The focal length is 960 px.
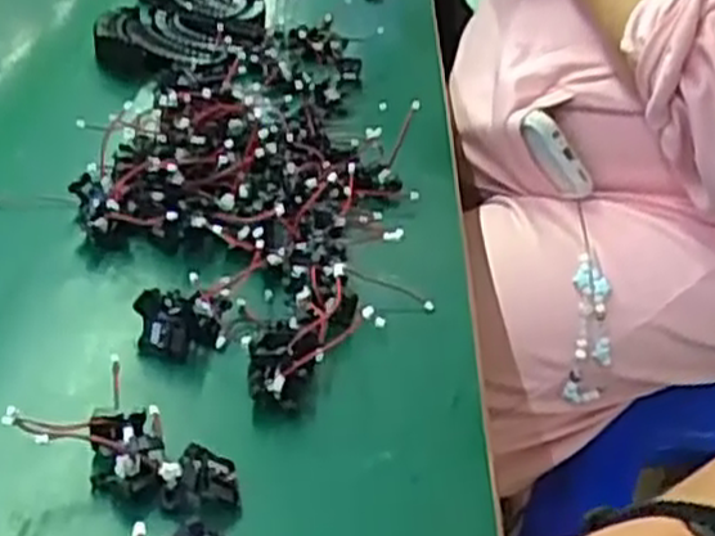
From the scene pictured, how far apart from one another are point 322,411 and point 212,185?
18.5 centimetres

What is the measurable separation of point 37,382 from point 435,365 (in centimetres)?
19.2

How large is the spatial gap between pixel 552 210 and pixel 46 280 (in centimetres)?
41.2

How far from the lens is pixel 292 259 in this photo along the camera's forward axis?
52.5 cm

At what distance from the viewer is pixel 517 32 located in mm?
788

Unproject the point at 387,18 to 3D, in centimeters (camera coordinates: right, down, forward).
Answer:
(3.2, -26.8, 102.3)

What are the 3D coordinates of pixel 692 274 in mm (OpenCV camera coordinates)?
(249, 5, 723)

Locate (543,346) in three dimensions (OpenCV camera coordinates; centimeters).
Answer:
(13.8, 5.8, 72.2)

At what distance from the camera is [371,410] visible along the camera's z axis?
1.486 ft

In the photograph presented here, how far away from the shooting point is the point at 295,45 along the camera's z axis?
82.9cm

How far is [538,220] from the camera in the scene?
0.756m

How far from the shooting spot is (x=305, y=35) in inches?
31.79

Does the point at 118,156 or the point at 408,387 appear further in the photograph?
the point at 118,156

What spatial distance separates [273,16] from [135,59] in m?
0.273

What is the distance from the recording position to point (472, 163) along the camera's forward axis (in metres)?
0.816

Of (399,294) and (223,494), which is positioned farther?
(399,294)

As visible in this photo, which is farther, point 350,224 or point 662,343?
point 662,343

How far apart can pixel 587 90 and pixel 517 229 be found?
0.389ft

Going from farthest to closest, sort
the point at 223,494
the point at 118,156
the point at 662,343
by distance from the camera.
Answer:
1. the point at 662,343
2. the point at 118,156
3. the point at 223,494

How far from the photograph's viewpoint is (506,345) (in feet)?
2.418

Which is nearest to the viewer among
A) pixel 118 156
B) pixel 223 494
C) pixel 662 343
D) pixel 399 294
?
pixel 223 494

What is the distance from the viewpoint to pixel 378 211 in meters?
0.610

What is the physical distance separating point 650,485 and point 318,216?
1.545 ft
